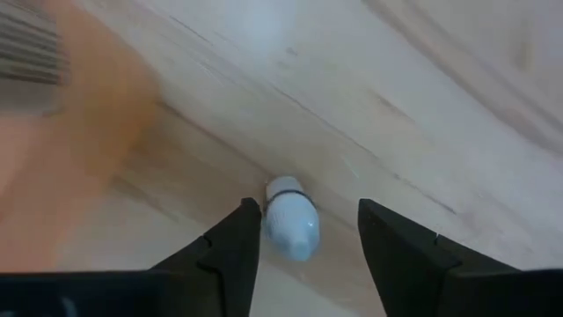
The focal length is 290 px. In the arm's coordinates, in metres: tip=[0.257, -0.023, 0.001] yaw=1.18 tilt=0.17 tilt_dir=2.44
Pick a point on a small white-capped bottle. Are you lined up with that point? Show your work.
Small white-capped bottle: at (291, 217)
Where the gripper would land: (310, 209)
Gap right in the image: about -0.009 m
Gap up in the image: about 0.004 m
Image right, in the arm's axes = (cos(yaw), sin(yaw)) = (cos(1.18), sin(1.18)) = (0.381, 0.925)
Image up, in the arm's axes = (-sin(yaw), cos(yaw)) = (-0.925, 0.381)
Move = gap right * image right + gap up * image up = -0.009 * (0.381, 0.925) + 0.004 * (-0.925, 0.381) = (-0.007, -0.007) m
New position = tip + move = (0.257, -0.023) + (-0.007, -0.007) = (0.250, -0.030) m
Distance to move = sqrt((-0.007)^2 + (-0.007)^2) = 0.010 m
Lined up (within 0.02 m)? 0.010 < 0.02, so yes
